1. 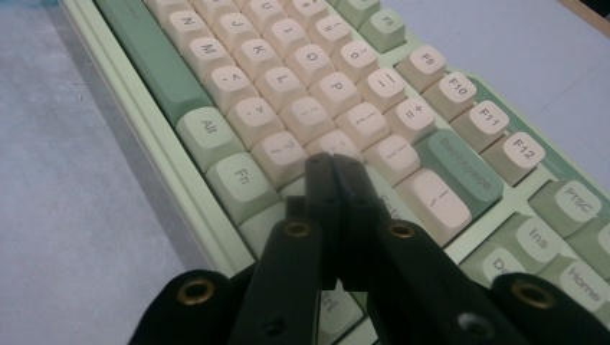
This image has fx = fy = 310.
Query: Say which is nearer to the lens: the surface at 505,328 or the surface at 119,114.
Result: The surface at 505,328.
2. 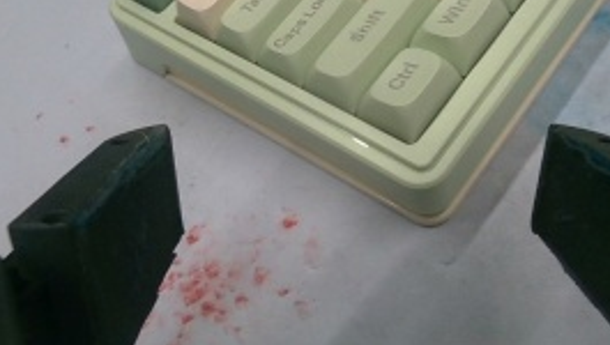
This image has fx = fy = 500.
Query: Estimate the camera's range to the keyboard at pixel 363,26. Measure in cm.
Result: Around 13.5 centimeters.
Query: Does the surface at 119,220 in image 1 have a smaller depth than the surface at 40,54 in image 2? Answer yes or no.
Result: Yes.
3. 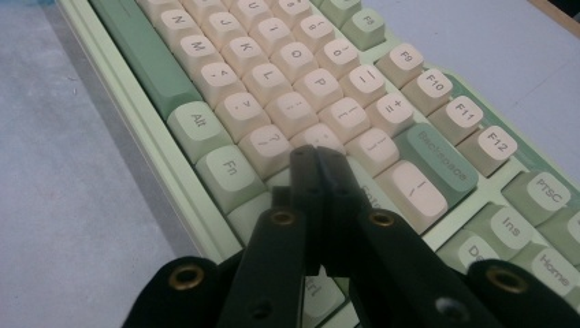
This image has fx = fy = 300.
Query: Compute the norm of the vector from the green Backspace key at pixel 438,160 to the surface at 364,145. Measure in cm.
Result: Around 3.1 centimeters.
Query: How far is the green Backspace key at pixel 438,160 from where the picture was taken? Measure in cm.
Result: Around 12.1 centimeters.
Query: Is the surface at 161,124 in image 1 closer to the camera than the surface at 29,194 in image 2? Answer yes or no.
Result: Yes.
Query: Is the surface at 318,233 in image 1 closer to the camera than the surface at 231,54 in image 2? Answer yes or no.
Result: Yes.
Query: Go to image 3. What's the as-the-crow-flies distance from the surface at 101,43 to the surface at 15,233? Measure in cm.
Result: Around 8.4 centimeters.
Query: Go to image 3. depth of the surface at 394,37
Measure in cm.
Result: Around 16.2 centimeters.
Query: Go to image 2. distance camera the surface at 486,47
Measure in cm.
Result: Around 13.0 centimeters.
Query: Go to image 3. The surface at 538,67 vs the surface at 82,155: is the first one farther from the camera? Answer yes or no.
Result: Yes.
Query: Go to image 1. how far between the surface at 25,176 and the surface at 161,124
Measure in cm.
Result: Around 5.7 centimeters.
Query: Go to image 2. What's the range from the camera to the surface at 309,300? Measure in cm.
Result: Around 13.4 centimeters.
